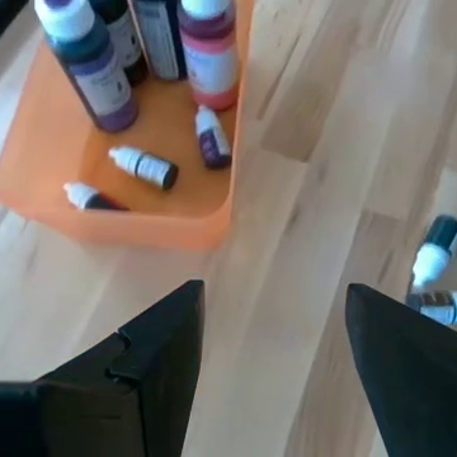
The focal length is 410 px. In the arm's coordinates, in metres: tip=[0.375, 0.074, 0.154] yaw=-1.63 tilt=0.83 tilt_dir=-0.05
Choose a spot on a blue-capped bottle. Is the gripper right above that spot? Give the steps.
Blue-capped bottle: pixel (74, 27)
Where the gripper would land: (266, 381)
Offset right in the picture ≈ -0.105 m
Offset up in the picture ≈ 0.170 m
Picture right, in the arm's axes = (cos(yaw), sin(yaw)) = (cos(-1.63), sin(-1.63)) = (-0.059, -0.998)
Picture up, in the arm's axes = (-sin(yaw), cos(yaw)) = (0.998, -0.059)
Move = offset right · picture right + offset up · picture up = -0.105 · (-0.059, -0.998) + 0.170 · (0.998, -0.059) = (0.176, 0.095) m
New position = tip + move = (0.375, 0.074) + (0.176, 0.095) = (0.551, 0.169) m
Length of the move = √(0.176² + 0.095²) = 0.200 m
Lined up (within 0.02 m)? 0.200 ≥ 0.02, so no
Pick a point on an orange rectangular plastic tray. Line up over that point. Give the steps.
Orange rectangular plastic tray: pixel (55, 150)
Where the gripper would land: (266, 381)
Offset right in the picture ≈ -0.140 m
Offset up in the picture ≈ 0.140 m
Picture right, in the arm's axes = (cos(yaw), sin(yaw)) = (cos(-1.63), sin(-1.63)) = (-0.059, -0.998)
Picture up, in the arm's axes = (-sin(yaw), cos(yaw)) = (0.998, -0.059)
Move = offset right · picture right + offset up · picture up = -0.140 · (-0.059, -0.998) + 0.140 · (0.998, -0.059) = (0.148, 0.131) m
New position = tip + move = (0.375, 0.074) + (0.148, 0.131) = (0.523, 0.205) m
Length of the move = √(0.148² + 0.131²) = 0.198 m
Already lined up (within 0.02 m)? 0.198 ≥ 0.02, so no
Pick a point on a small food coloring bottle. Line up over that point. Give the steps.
Small food coloring bottle: pixel (443, 236)
Where the gripper would land: (266, 381)
Offset right in the picture ≈ 0.112 m
Offset up in the picture ≈ 0.082 m
Picture right, in the arm's axes = (cos(yaw), sin(yaw)) = (cos(-1.63), sin(-1.63)) = (-0.059, -0.998)
Picture up, in the arm's axes = (-sin(yaw), cos(yaw)) = (0.998, -0.059)
Move = offset right · picture right + offset up · picture up = 0.112 · (-0.059, -0.998) + 0.082 · (0.998, -0.059) = (0.075, -0.117) m
New position = tip + move = (0.375, 0.074) + (0.075, -0.117) = (0.450, -0.043) m
Length of the move = √(0.075² + (-0.117)²) = 0.139 m
Already lined up (within 0.02 m)? 0.139 ≥ 0.02, so no
